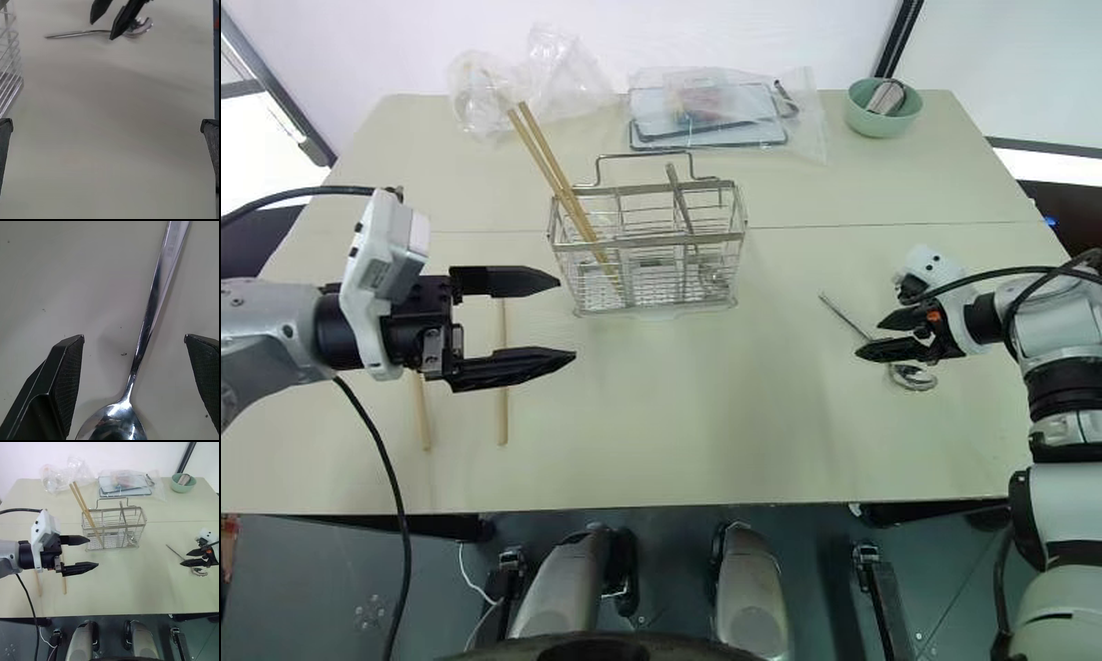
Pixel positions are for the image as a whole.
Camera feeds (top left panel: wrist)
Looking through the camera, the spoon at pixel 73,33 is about 44 cm away.
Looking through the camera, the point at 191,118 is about 36 cm away.
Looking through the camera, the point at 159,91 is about 38 cm away.
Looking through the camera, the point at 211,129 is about 10 cm away.
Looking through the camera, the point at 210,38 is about 50 cm away.
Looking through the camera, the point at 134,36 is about 46 cm away.
